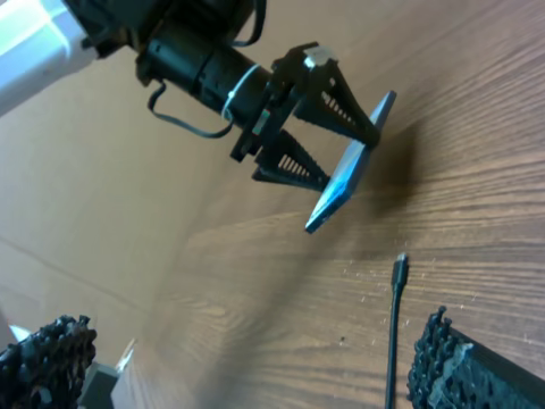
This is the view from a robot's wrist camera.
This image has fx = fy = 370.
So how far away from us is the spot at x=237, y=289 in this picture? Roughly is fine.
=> 56 cm
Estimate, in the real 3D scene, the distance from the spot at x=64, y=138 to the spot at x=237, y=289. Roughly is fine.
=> 68 cm
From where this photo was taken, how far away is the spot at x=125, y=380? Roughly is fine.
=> 83 cm
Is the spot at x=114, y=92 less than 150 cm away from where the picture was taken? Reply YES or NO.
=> YES
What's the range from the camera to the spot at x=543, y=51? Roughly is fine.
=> 30 cm
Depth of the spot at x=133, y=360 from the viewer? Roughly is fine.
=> 86 cm
